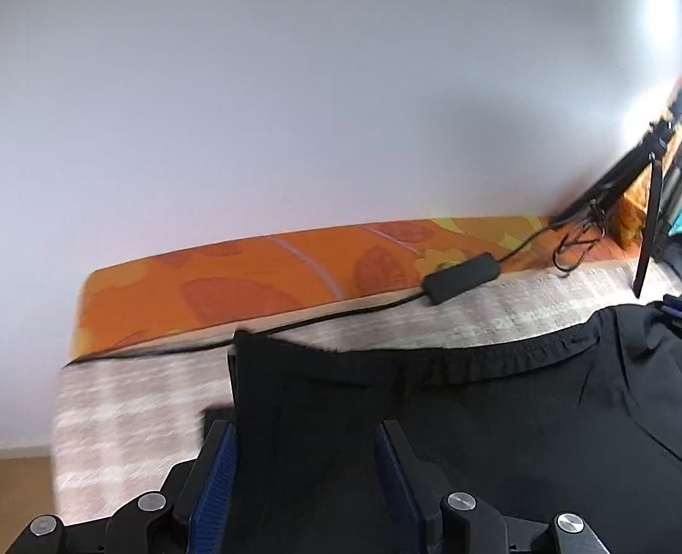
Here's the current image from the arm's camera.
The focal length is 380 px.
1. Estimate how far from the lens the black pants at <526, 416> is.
19.9 cm
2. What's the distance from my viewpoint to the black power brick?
27.1 cm
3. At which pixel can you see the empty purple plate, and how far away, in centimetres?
I don't see an empty purple plate.
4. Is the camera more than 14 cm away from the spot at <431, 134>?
Yes
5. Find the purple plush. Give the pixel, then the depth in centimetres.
This image doesn't seem to have a purple plush in it.
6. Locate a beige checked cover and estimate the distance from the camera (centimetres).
<126, 404>, 17.6 cm
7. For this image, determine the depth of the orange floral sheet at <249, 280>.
25.4 cm
